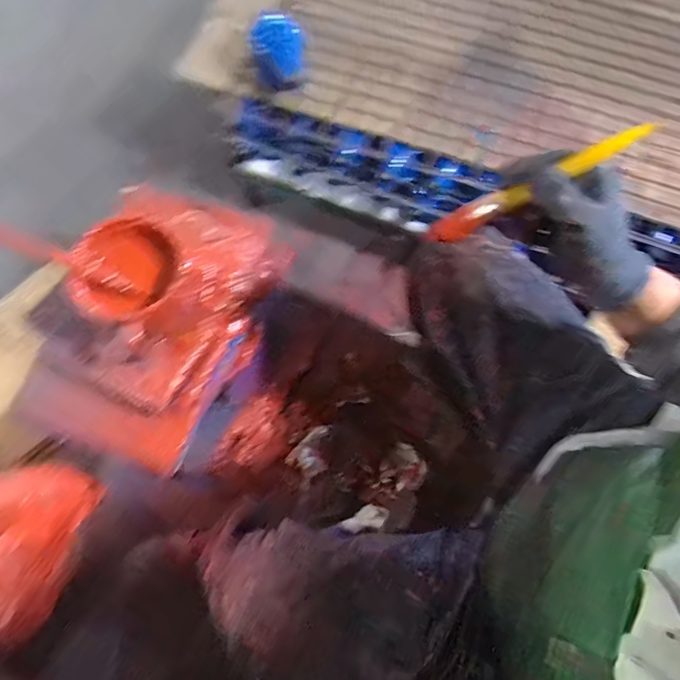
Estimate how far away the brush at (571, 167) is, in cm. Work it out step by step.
Opposite edges: (431, 240), (649, 122)
Real size across the line of sight ≈ 19.6 cm
Size in the image = √((649 - 431)² + (240 - 122)²) = 248 px
Focal length ≈ 450 px
Depth = focal length · real size / size in the image = 450 · 19.6 / 248 = 35.6 cm
